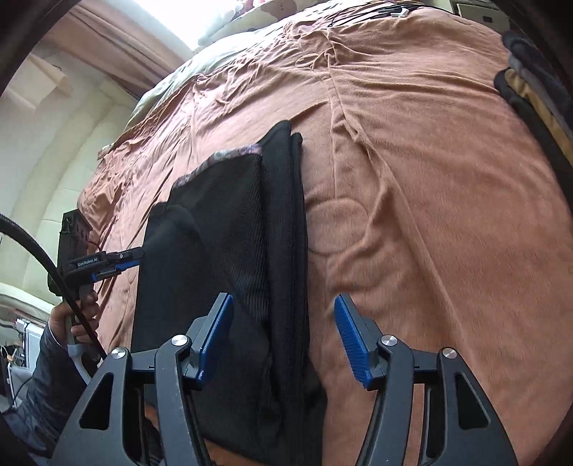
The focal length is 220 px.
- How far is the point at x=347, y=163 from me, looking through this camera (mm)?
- The camera is 175mm from the point at x=347, y=163.
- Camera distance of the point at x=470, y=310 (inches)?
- Depth: 3.5in.
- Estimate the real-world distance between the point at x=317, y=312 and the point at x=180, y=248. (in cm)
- About 16.6cm apart.
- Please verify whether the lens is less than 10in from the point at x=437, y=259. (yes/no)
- yes
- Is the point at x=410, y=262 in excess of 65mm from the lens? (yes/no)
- yes
